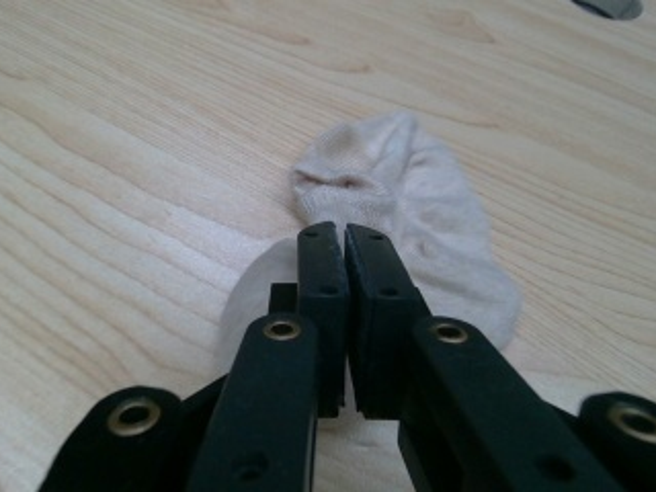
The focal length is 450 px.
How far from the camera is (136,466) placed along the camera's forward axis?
1.96 inches

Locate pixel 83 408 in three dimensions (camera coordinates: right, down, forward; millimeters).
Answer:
(-69, 46, 121)

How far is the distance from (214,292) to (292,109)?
0.090 meters

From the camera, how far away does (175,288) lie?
0.143 meters

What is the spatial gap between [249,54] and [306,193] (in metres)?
0.086

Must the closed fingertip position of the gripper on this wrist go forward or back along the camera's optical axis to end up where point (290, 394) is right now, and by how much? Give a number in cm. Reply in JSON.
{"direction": "back", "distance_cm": 5.5}

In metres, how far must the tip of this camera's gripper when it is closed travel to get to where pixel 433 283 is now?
0.052

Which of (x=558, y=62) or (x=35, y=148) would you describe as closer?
(x=35, y=148)

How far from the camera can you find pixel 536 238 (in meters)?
0.175

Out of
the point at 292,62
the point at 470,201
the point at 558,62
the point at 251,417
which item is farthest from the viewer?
the point at 558,62

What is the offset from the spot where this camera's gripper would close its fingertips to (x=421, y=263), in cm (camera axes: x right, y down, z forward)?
(2.9, 0.0, 4.2)

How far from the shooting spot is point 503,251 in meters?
0.170

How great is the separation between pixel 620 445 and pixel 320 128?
0.157 m

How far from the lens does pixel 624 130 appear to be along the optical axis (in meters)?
0.216

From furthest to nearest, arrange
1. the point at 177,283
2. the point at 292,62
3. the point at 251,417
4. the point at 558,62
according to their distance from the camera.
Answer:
the point at 558,62 > the point at 292,62 > the point at 177,283 > the point at 251,417

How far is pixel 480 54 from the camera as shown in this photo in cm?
23.0

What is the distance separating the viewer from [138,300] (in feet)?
0.455

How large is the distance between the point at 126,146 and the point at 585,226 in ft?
0.602

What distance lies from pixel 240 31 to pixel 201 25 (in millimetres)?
19

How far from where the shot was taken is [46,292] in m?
0.135

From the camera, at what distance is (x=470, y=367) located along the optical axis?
0.212ft

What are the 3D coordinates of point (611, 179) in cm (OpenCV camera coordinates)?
(12.2, -2.9, 19.8)

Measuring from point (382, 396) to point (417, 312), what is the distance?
0.054 ft

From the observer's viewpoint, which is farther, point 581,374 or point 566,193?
point 566,193

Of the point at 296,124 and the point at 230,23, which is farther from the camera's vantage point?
the point at 230,23

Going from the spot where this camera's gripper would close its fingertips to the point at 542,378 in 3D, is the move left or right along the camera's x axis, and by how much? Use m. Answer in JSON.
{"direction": "right", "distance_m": 0.066}

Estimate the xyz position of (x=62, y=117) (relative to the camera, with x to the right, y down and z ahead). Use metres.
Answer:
(-0.106, -0.051, 0.171)
